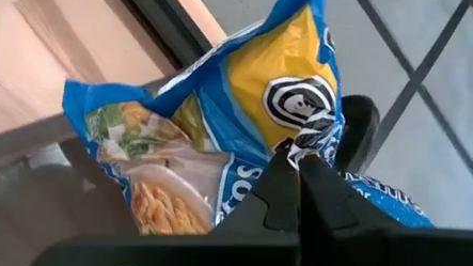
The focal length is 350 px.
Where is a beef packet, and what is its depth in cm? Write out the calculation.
Position in the image: (183, 141)
Edges: (106, 172), (334, 55)
Span in the image = √((334 - 106)² + (172 - 55)²) = 256 px
Actual span ≈ 9.5 cm
Distance from the camera = focal length × actual span / span in the image = 350 × 9.5 / 256 = 13.0 cm
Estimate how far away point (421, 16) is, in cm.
177.1
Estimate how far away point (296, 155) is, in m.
0.100
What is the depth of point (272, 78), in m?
0.114
